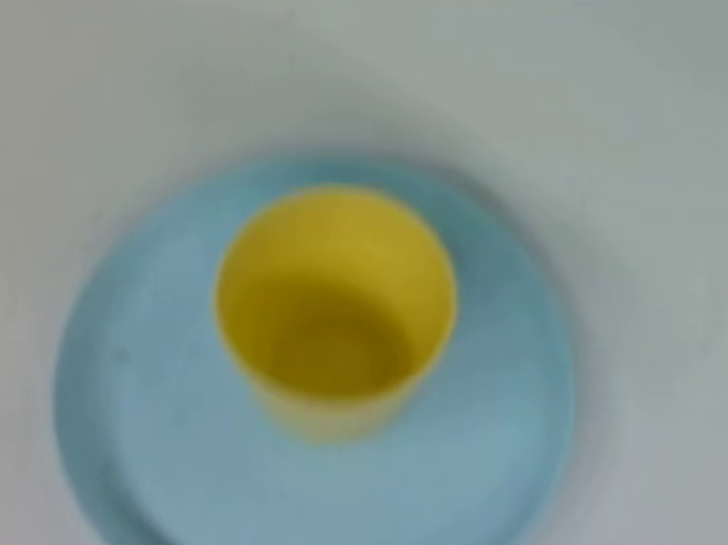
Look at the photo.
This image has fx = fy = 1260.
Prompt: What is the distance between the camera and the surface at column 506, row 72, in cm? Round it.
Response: The camera is 53 centimetres from the surface at column 506, row 72.

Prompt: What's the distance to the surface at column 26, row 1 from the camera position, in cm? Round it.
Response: Looks like 54 centimetres.

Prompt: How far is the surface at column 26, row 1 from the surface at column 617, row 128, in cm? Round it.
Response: Straight line: 25 centimetres.

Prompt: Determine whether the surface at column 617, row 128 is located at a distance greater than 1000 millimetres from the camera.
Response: No

